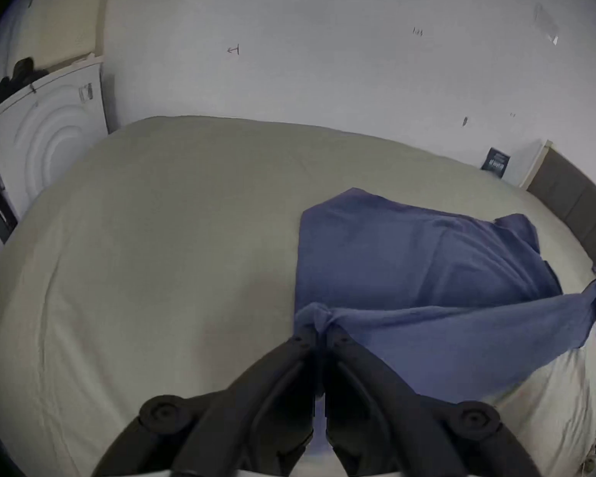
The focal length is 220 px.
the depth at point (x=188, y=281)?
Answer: approximately 9.2 inches
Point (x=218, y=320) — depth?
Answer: approximately 8.1 inches
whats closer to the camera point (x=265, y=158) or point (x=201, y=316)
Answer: point (x=201, y=316)
